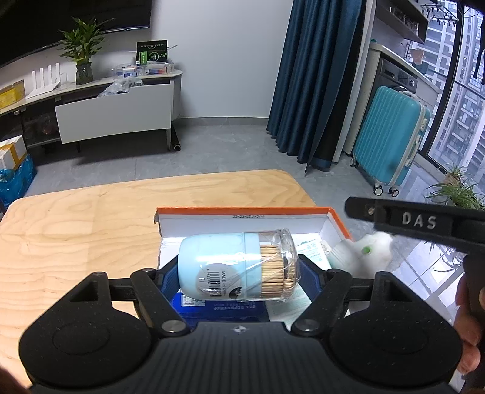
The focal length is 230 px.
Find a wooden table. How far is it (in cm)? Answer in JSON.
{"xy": [76, 230], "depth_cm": 24.3}
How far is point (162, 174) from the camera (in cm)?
103.9
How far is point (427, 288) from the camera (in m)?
0.684
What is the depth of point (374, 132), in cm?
115.2
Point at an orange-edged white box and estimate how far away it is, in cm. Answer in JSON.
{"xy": [242, 217], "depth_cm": 22.8}
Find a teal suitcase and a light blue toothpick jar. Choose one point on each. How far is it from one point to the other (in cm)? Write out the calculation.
Teal suitcase: pixel (391, 136), depth ≈ 101.2 cm
Light blue toothpick jar: pixel (238, 268), depth ≈ 12.5 cm
Difference across the image ≈ 93.1 cm
Depth difference = 101.2 - 12.5 = 88.7 cm
Straight-line distance = √(difference across the image² + depth difference²) = √(93.1² + 88.7²) = 128.6 cm
